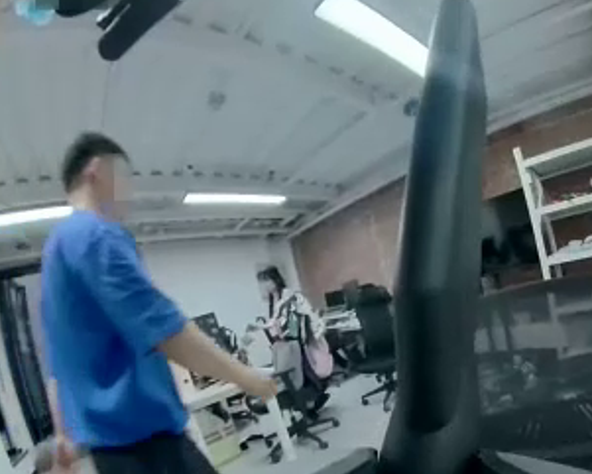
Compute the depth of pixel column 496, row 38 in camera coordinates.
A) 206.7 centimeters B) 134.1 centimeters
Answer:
A) 206.7 centimeters
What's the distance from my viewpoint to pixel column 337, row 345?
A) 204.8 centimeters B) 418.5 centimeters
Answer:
B) 418.5 centimeters
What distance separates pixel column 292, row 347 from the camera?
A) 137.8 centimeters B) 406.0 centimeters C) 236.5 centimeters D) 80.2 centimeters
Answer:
C) 236.5 centimeters
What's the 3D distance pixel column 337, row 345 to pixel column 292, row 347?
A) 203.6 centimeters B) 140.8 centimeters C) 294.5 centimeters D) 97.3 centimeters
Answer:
A) 203.6 centimeters
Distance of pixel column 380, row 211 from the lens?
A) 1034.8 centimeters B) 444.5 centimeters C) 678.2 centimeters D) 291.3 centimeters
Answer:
B) 444.5 centimeters
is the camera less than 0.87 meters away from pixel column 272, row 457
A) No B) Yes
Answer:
A) No
